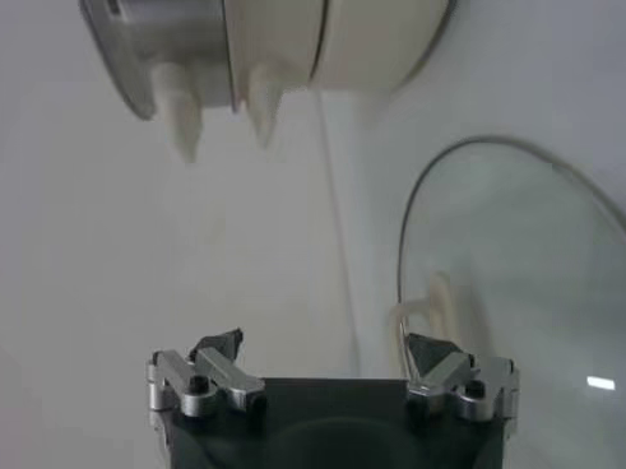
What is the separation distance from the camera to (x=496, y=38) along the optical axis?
0.24m

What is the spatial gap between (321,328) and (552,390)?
40.4cm

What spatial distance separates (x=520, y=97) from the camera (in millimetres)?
228

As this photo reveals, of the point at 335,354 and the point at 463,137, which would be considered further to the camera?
the point at 335,354

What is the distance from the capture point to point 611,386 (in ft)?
0.65

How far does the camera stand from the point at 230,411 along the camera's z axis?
146 mm

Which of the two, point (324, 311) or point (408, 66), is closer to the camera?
point (408, 66)

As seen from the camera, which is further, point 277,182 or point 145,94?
point 277,182

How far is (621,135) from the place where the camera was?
176mm

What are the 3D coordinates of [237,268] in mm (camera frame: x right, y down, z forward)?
(-109, 49, 606)

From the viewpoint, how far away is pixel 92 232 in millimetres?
577

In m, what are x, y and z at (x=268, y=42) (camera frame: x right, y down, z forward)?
(-0.028, -0.118, 0.258)

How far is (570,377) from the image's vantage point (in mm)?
223

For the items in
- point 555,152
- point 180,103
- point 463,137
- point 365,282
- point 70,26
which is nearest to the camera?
point 555,152

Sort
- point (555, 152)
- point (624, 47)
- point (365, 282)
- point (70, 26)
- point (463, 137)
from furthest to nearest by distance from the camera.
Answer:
point (70, 26)
point (365, 282)
point (463, 137)
point (555, 152)
point (624, 47)

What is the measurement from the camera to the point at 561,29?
0.20 meters

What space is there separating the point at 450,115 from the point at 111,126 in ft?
1.60

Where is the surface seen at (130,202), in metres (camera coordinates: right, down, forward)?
(-0.258, -0.046, 0.588)

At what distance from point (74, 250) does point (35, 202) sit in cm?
8.5

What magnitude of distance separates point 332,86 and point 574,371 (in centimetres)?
24.8

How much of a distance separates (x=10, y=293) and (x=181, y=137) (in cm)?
45.4

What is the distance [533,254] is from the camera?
236mm

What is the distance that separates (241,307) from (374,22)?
437 millimetres
